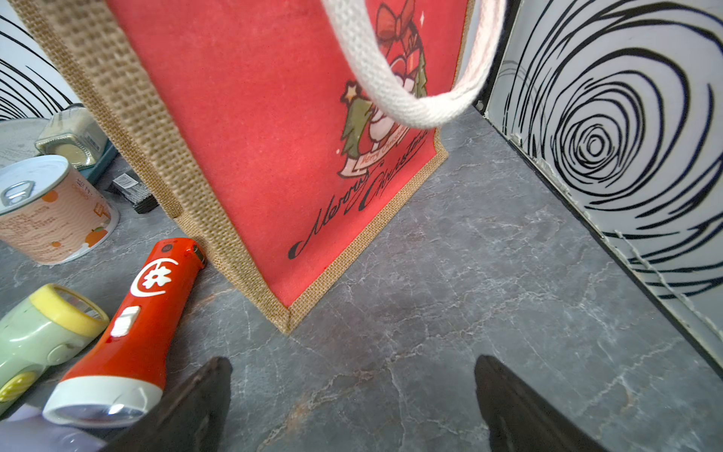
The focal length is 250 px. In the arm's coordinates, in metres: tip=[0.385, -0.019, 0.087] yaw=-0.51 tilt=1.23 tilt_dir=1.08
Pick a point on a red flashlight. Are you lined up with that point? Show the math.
Red flashlight: at (111, 387)
Where the gripper would land if it went straight down: (359, 412)
Offset right in the picture ≈ -0.125 m
Offset up in the picture ≈ 0.003 m
Picture right, in the arm's axes = (cos(yaw), sin(yaw)) = (cos(-0.51), sin(-0.51)) = (0.873, -0.488)
Picture up, in the arm's axes = (-sin(yaw), cos(yaw)) = (0.488, 0.873)
Move = offset right × picture right + offset up × picture up = -0.125 × (0.873, -0.488) + 0.003 × (0.488, 0.873) = (-0.108, 0.064) m
Target = tip + move = (0.385, -0.019) + (-0.108, 0.064) = (0.277, 0.045) m
Distance to move = √((-0.108)² + 0.064²) = 0.126 m
Lined up (within 0.02 m)? 0.126 ≥ 0.02, so no
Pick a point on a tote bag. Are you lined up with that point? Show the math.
Tote bag: at (269, 110)
Where the gripper would land if it went straight down: (359, 412)
Offset right in the picture ≈ -0.034 m
Offset up in the picture ≈ 0.076 m
Picture right, in the arm's axes = (cos(yaw), sin(yaw)) = (cos(-0.51), sin(-0.51)) = (0.873, -0.488)
Picture up, in the arm's axes = (-sin(yaw), cos(yaw)) = (0.488, 0.873)
Move = offset right × picture right + offset up × picture up = -0.034 × (0.873, -0.488) + 0.076 × (0.488, 0.873) = (0.007, 0.083) m
Target = tip + move = (0.385, -0.019) + (0.007, 0.083) = (0.392, 0.064) m
Distance to move = √(0.007² + 0.083²) = 0.083 m
Lined up (within 0.02 m)? 0.083 ≥ 0.02, so no
